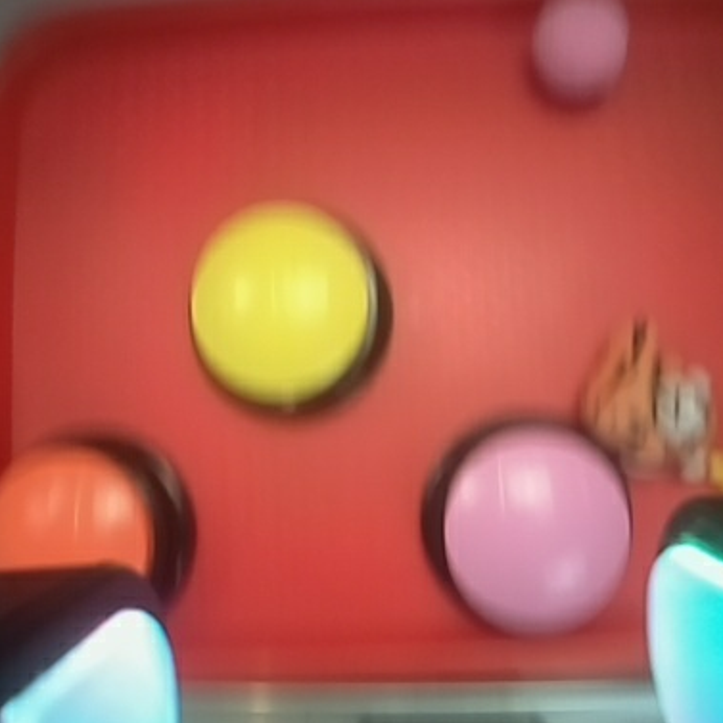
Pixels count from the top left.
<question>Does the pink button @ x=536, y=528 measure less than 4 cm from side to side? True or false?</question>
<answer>false</answer>
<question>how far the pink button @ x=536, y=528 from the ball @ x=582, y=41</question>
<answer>Close to 20.8 cm.</answer>
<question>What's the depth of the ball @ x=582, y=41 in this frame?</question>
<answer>Around 27.1 cm.</answer>
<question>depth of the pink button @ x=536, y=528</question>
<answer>23.7 cm or so.</answer>
